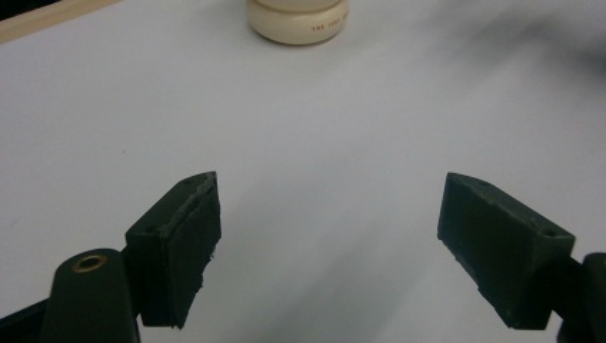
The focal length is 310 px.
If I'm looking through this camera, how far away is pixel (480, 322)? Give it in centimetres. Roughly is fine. 16 centimetres.
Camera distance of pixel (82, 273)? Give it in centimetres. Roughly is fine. 6 centimetres.
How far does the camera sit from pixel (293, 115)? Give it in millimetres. 244 millimetres.
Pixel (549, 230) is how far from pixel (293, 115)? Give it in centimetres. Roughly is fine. 20 centimetres.
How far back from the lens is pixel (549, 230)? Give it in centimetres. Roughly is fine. 7 centimetres.
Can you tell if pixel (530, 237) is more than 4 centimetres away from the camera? Yes.
